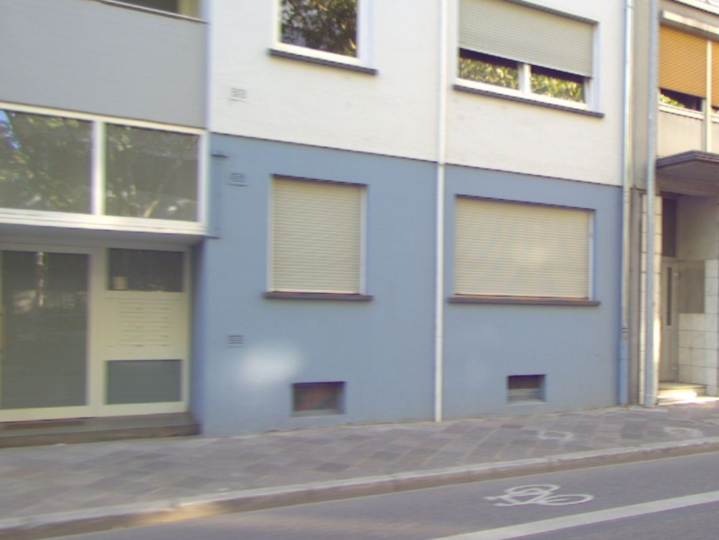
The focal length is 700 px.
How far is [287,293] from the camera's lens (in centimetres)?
866

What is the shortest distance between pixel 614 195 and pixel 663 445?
418cm

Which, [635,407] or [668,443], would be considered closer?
[668,443]

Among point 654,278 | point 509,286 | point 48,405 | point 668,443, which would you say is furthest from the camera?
point 654,278

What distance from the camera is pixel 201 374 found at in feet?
27.2

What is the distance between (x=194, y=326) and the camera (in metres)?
8.86

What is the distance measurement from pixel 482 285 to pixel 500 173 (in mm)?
1543

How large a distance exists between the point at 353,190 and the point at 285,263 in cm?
128

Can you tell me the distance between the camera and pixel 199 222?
845 centimetres

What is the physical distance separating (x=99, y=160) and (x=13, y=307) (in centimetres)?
204

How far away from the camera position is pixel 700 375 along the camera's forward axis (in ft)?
38.2

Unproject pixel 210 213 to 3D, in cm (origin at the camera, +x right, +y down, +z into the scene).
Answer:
(-165, -61, 838)

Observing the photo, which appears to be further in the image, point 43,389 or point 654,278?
point 654,278

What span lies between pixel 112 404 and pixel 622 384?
283 inches

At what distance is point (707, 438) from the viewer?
819 centimetres

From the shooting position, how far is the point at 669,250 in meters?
12.2

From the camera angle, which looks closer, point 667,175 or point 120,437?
point 120,437

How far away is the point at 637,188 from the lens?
10.8m

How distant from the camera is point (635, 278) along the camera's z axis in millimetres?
10757

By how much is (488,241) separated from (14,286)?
232 inches

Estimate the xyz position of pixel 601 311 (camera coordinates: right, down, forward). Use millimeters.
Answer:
(3725, 605, 10437)

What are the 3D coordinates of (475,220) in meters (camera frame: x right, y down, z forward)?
(1.64, -0.67, 9.82)

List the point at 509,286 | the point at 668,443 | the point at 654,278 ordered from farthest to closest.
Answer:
1. the point at 654,278
2. the point at 509,286
3. the point at 668,443
